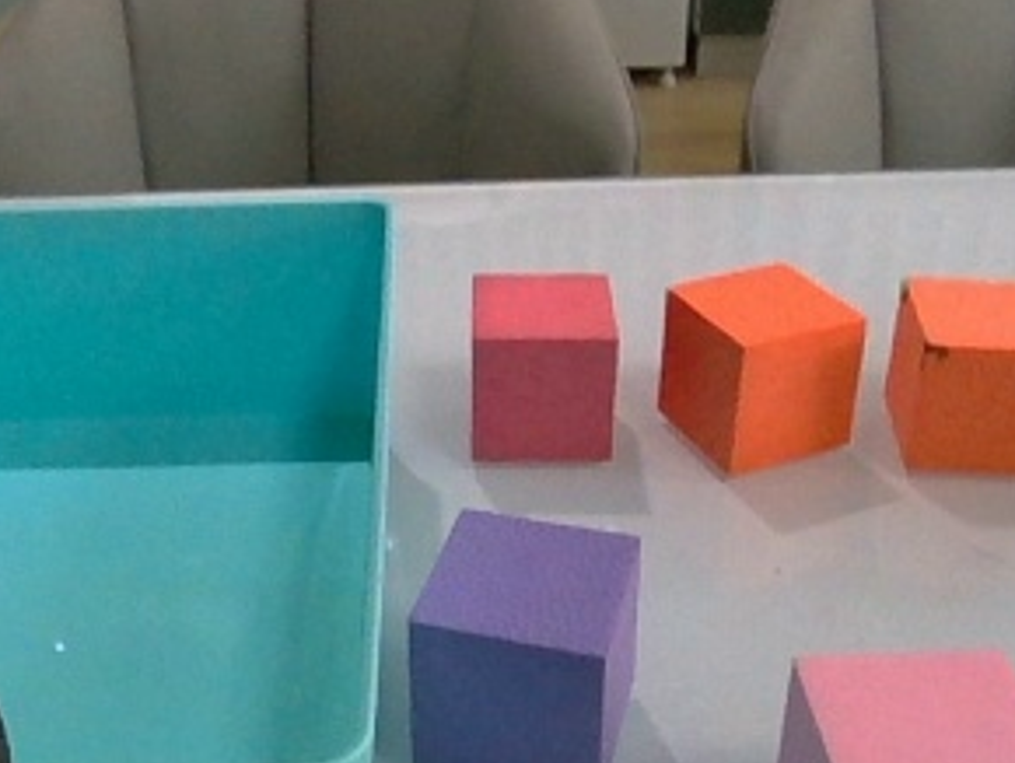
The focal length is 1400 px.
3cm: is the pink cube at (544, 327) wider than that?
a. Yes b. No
a.

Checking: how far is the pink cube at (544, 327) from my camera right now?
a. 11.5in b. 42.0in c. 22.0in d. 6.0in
c.

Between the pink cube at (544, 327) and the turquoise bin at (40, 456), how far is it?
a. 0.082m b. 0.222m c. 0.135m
b.

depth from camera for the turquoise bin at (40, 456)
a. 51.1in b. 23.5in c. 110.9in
b.

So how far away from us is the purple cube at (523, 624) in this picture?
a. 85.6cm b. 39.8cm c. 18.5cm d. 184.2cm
b.

